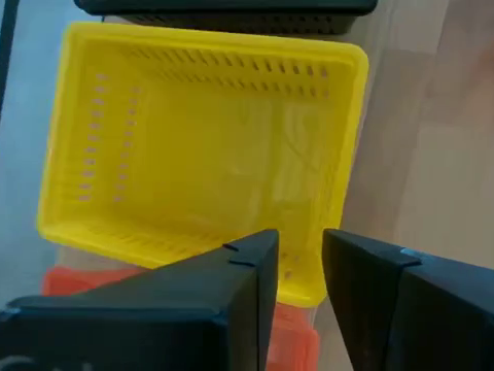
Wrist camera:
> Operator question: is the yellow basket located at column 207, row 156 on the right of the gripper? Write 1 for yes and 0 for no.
0
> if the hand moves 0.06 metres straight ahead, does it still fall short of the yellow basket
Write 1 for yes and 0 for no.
1
